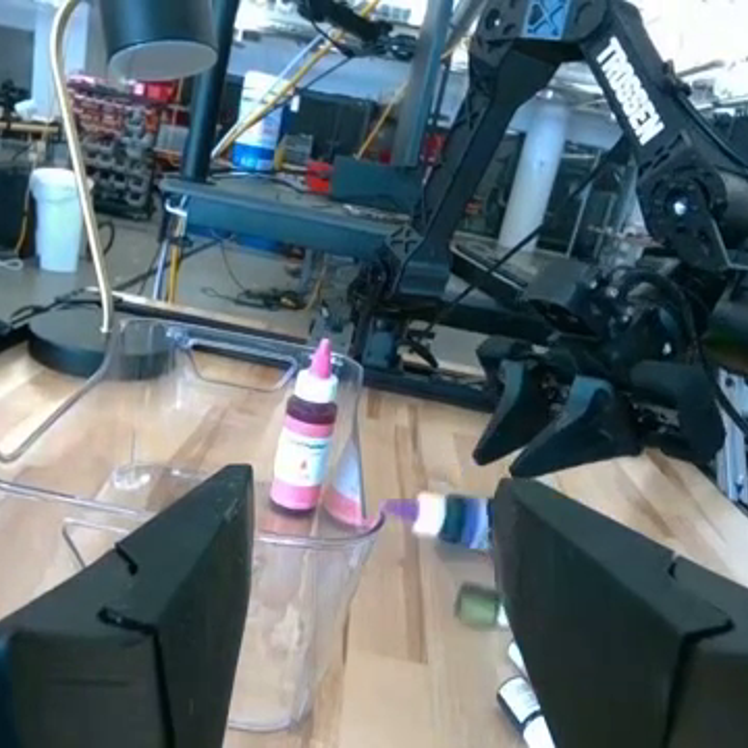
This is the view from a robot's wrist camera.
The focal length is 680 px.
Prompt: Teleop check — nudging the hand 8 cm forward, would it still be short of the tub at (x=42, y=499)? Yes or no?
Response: yes

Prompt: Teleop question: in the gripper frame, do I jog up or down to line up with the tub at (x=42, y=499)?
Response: down

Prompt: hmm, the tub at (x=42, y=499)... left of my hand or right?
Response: left

